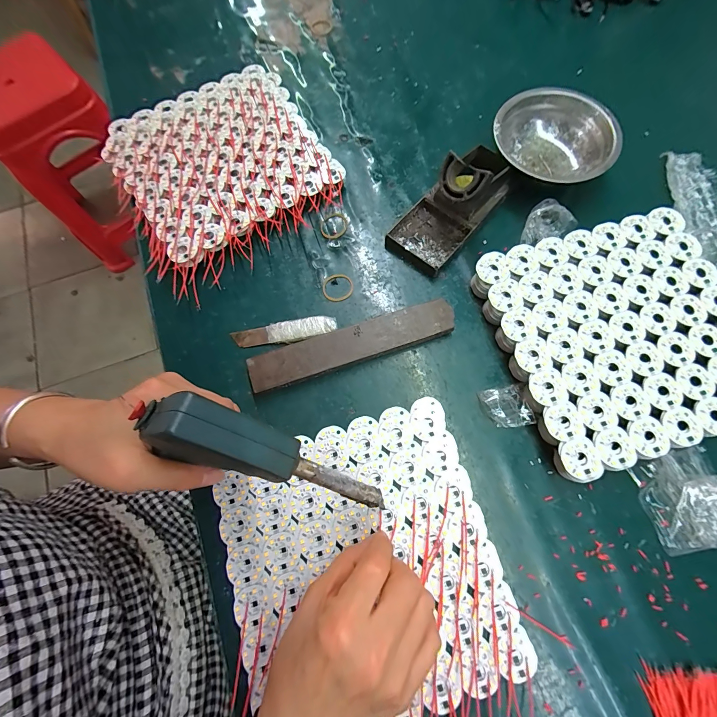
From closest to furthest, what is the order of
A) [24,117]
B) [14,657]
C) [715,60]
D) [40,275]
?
[14,657]
[715,60]
[24,117]
[40,275]

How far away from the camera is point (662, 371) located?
0.28 meters

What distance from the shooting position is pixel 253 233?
35.3cm

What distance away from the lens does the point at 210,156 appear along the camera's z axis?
372 mm

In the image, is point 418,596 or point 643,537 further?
point 643,537

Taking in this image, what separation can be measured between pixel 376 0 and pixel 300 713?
29.72 inches

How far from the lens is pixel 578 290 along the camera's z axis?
308 mm

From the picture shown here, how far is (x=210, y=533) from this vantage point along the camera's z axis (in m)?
0.28

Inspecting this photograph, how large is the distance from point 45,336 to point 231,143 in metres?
1.14

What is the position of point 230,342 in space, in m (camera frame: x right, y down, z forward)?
(-0.129, -0.016, 0.325)

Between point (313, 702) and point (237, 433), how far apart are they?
159mm

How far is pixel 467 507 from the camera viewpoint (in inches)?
10.94

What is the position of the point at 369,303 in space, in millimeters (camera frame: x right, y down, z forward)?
(11, -57, 338)

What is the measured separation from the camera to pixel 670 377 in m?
0.28

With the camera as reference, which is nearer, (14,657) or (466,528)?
(14,657)

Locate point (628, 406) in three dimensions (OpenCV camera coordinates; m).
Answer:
(0.232, 0.041, 0.277)

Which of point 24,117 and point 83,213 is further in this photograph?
point 83,213

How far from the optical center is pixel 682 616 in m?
0.25

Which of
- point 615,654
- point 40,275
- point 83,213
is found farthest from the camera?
point 40,275

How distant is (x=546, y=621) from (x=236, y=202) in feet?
1.59

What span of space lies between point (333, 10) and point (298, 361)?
51.9 cm

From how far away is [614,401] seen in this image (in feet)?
0.91

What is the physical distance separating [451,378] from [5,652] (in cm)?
33.8
